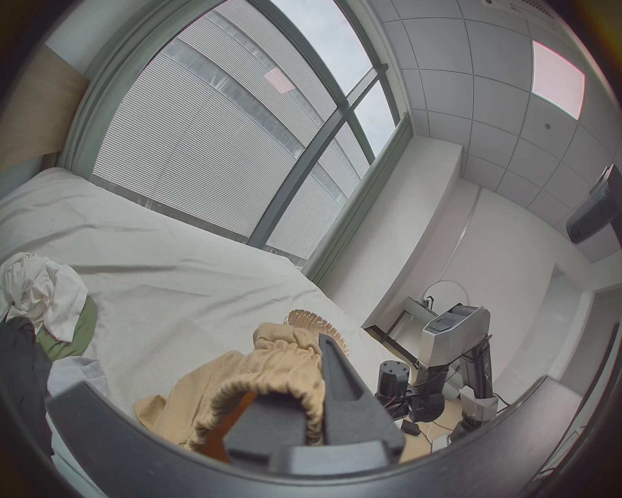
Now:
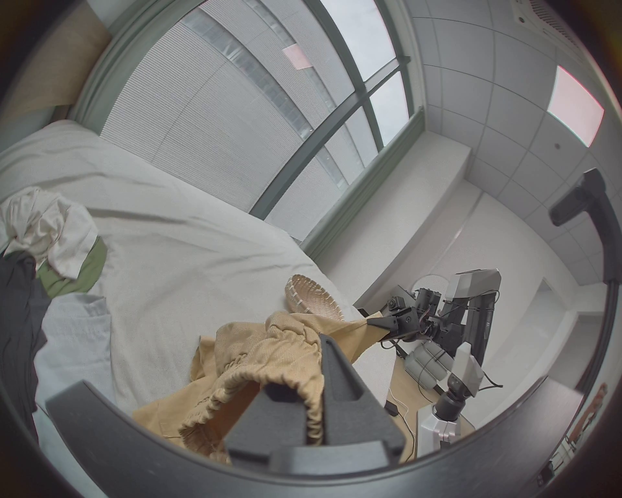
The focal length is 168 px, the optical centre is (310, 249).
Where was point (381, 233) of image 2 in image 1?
[384, 246]
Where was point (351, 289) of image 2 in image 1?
[359, 308]
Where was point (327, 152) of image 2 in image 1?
[321, 169]
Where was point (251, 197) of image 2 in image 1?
[249, 223]
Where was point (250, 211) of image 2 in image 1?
[248, 239]
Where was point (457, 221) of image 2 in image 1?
[460, 222]
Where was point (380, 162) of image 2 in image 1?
[374, 173]
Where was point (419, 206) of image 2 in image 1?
[419, 212]
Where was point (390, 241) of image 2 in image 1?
[394, 252]
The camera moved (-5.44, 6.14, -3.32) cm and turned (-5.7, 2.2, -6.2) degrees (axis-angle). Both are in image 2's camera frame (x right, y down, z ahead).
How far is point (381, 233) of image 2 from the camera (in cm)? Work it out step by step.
In image 1: (384, 246)
Lens distortion: small
Corrected for the turn = (384, 246) rotated by (5.7, -2.2, 6.2) degrees = (378, 237)
Shift in y = 237 - 233 = 4 px, too small to triangulate
Depth ~ 200.5 cm
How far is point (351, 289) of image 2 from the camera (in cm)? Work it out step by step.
In image 1: (359, 308)
Lens distortion: small
Corrected for the turn = (359, 308) rotated by (5.7, -2.2, 6.2) degrees = (345, 294)
Shift in x = 345 - 351 = -6 px, too small to triangulate
Depth ~ 203.8 cm
